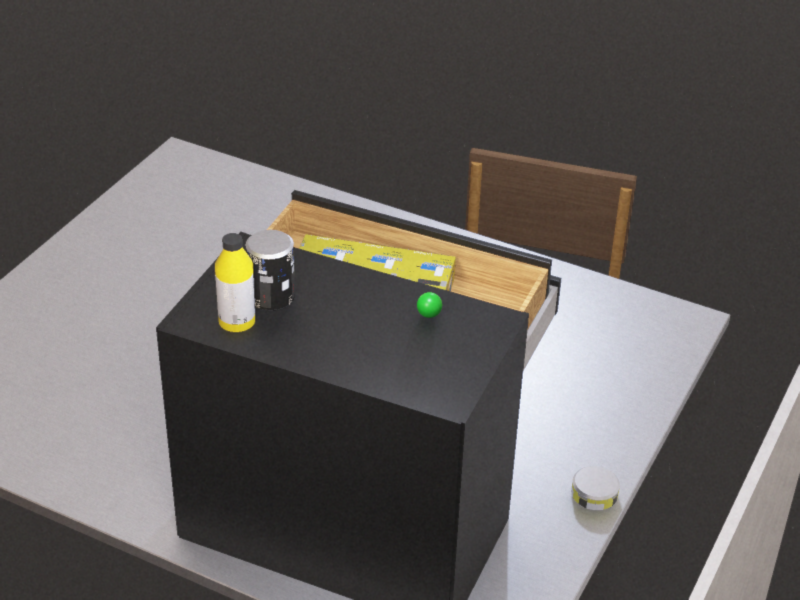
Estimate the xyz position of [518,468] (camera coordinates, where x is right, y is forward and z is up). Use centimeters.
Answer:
(21.9, 277.6, -31.1)

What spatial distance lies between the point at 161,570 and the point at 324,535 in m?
1.450

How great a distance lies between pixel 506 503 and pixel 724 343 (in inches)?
82.07

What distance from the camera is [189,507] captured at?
256.1 cm

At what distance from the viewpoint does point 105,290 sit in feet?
10.356

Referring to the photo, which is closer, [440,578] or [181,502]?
[440,578]

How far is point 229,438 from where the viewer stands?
7.908ft

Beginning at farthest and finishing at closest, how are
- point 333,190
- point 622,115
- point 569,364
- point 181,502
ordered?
1. point 622,115
2. point 333,190
3. point 569,364
4. point 181,502

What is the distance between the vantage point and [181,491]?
254.4 centimetres

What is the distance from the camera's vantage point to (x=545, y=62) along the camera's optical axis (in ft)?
19.115

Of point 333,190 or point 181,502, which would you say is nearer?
point 181,502

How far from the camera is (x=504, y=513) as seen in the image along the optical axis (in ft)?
8.618

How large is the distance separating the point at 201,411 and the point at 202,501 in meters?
0.213

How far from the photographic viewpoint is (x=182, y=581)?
376.6cm

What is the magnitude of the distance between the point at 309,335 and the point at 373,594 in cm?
47.6

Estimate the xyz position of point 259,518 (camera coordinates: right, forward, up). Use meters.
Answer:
(-0.234, 2.500, -0.363)

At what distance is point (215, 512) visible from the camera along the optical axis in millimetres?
2539
